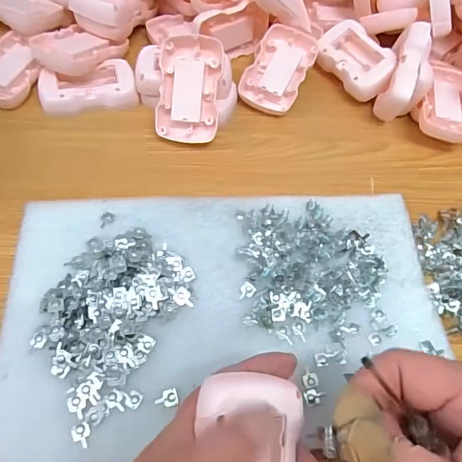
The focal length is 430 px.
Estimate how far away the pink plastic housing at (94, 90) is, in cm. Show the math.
Endpoints: (38, 95), (134, 81)
True span: about 8.9 cm
Span in pixels = sqrt((134 - 38)^2 + (95 - 81)^2) = 97 px
Distance from the camera = focal length * true span / span in pixels = 430 * 8.9 / 97 = 39.5 cm
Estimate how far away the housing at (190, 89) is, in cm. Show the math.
Endpoints: (195, 34), (182, 143)
True span: about 9.6 cm
Span in pixels = sqrt((195 - 182)^2 + (143 - 34)^2) = 110 px
Distance from the camera = focal length * true span / span in pixels = 430 * 9.6 / 110 = 37.5 cm
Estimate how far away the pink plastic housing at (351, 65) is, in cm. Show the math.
Endpoints: (323, 35), (387, 87)
True span: about 8.4 cm
Span in pixels = sqrt((387 - 323)^2 + (87 - 35)^2) = 82 px
Distance from the camera = focal length * true span / span in pixels = 430 * 8.4 / 82 = 44.0 cm
